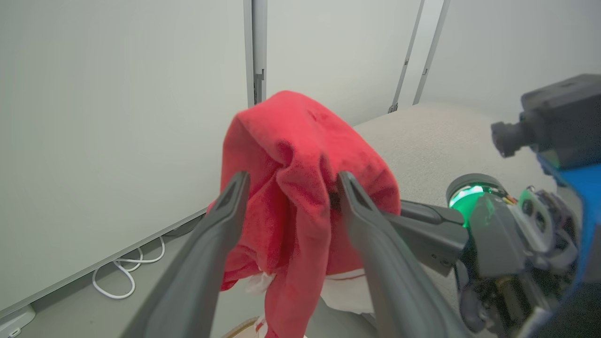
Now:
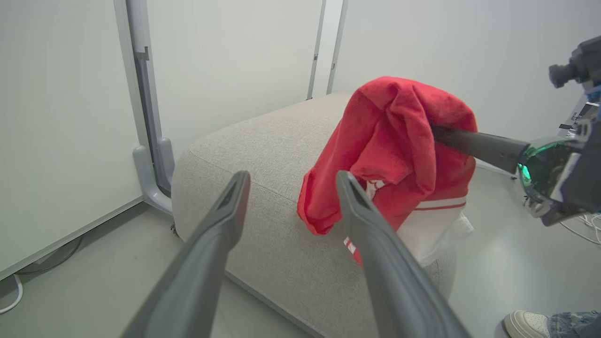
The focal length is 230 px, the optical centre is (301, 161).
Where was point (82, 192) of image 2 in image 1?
[209, 181]
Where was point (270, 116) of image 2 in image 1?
[361, 130]
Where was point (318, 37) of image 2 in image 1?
[410, 41]
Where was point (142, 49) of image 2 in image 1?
[259, 72]
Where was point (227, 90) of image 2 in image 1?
[320, 100]
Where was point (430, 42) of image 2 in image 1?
[548, 48]
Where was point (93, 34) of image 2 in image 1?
[229, 62]
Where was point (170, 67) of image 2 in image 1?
[278, 84]
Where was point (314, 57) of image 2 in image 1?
[405, 62]
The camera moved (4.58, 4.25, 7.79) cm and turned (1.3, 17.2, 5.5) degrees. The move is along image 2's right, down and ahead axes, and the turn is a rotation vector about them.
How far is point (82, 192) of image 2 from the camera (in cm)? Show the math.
Match in image 1: (209, 181)
Lens distortion: too large to triangulate
Depth ~ 54.6 cm
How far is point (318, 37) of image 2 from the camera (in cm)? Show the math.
Match in image 1: (410, 41)
Lens distortion: small
Without the rotation = (410, 41) rotated by (-1.3, -17.2, -5.5) degrees = (323, 51)
Shift in y = 51 - 37 = 14 px
Pixels from centre = 51 - 161 = -110 px
Depth = (focal length * move down - pixels from centre * move ahead) / shift = (230 * 4.25 - (-110) * 7.79) / 14 = (977.5 - (-856.9)) / 14 = 1834.4 / 14 = 131.0 cm
